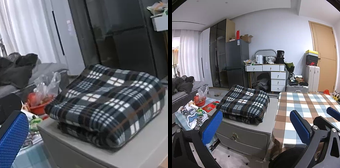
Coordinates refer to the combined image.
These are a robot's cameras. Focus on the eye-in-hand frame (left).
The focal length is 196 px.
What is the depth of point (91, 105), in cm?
40.1
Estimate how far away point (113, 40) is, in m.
1.986
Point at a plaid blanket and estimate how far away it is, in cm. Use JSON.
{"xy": [107, 102], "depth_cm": 39.3}
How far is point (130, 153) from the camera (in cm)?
33.7
